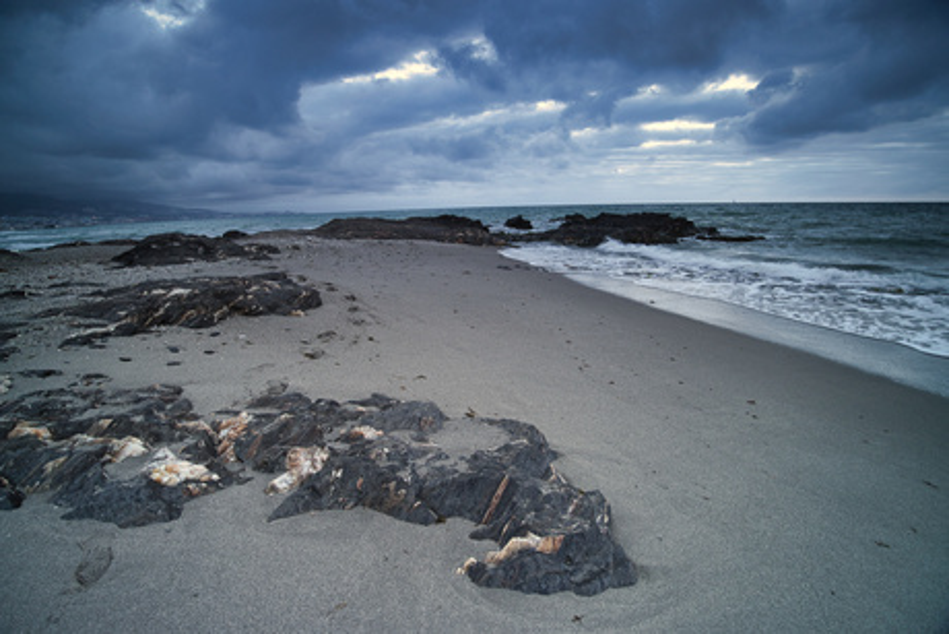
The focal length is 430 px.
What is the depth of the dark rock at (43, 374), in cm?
395.3
